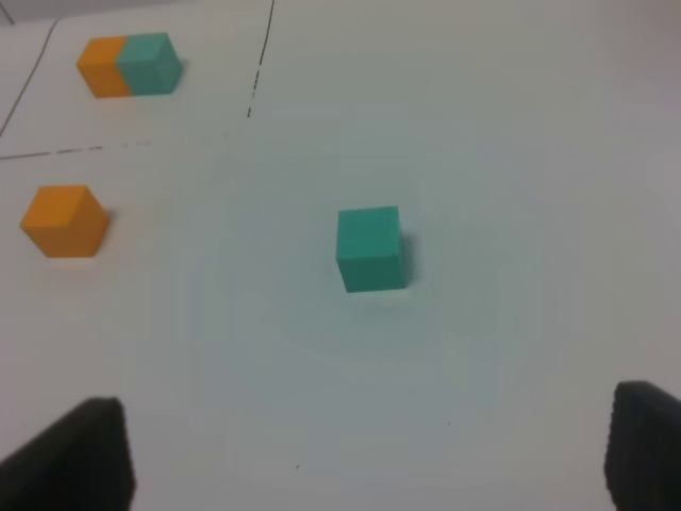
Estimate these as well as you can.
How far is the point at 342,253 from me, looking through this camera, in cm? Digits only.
40.4

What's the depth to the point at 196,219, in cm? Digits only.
50.3

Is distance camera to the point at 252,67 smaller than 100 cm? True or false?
True

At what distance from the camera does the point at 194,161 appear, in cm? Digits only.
55.0

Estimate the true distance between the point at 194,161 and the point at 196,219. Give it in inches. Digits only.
2.8

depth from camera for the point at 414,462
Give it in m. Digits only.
0.350

